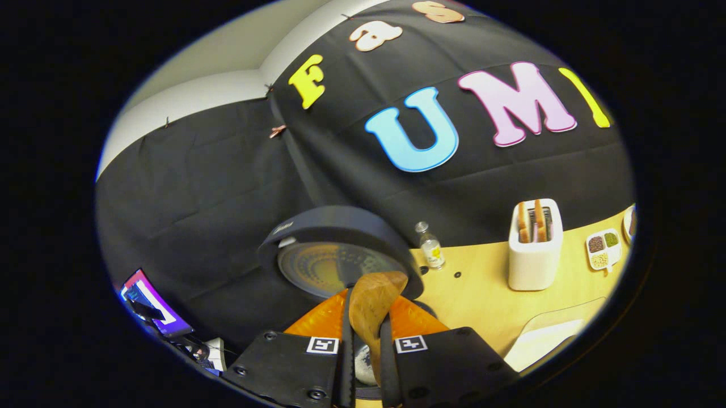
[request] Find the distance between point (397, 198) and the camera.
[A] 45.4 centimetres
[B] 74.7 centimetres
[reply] B
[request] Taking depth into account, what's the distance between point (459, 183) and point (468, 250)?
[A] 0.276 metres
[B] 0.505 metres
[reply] A
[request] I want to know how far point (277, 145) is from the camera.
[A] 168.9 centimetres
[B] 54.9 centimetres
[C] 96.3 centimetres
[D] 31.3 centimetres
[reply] C
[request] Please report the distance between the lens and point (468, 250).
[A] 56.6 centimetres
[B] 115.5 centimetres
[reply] A
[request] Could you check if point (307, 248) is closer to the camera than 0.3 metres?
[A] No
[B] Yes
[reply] B
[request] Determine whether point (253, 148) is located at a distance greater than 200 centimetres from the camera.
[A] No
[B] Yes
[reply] A
